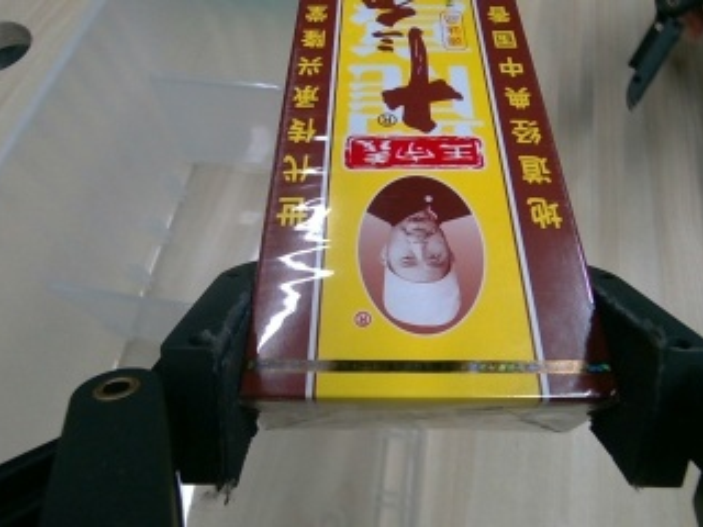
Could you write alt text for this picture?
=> A black gripper holds a yellow and brown box with Chinese writing and an oval portrait above a pale wood-grain surface.
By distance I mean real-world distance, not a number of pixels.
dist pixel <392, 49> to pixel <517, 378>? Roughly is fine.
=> It comes to 9 cm.
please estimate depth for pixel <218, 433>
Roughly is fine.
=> Its depth is about 7 cm.
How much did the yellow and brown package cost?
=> I can't tell its price from the photo.
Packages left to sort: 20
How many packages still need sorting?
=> 20 packages
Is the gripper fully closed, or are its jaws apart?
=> Jaws apart, around a box
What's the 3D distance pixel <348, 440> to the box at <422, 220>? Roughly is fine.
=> Best guess: 14 cm.
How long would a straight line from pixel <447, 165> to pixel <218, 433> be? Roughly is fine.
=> About 7 cm.
